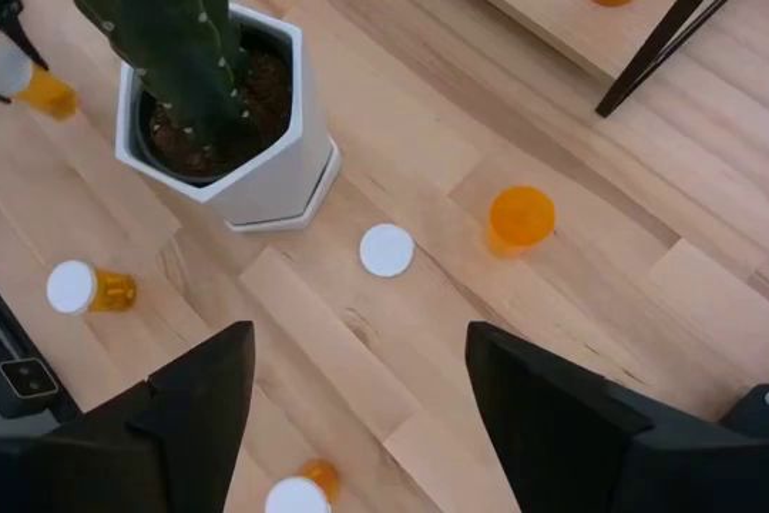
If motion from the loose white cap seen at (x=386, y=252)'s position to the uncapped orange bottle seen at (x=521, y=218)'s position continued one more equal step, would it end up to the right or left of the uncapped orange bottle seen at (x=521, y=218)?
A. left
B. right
B
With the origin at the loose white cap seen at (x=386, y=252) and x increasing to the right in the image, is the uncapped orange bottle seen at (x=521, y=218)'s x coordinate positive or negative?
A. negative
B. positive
B
